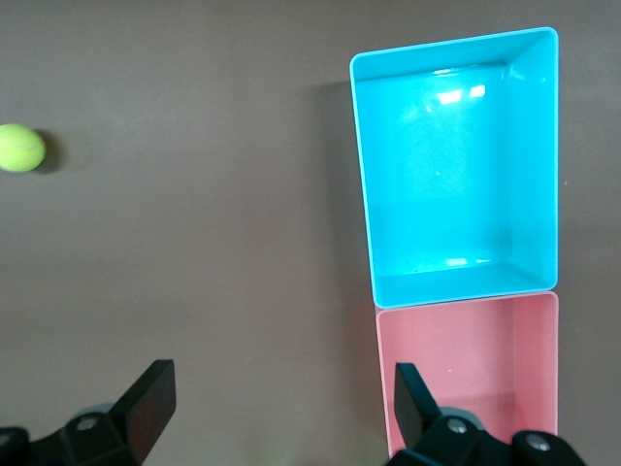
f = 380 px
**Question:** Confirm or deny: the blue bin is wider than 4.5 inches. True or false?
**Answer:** true

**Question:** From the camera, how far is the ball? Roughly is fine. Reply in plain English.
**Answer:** The ball sits about 20 inches away.

